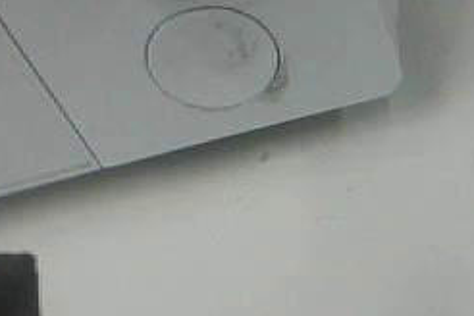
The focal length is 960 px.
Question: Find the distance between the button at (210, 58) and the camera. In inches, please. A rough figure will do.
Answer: 10 in

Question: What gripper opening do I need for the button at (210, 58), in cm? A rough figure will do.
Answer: 4 cm

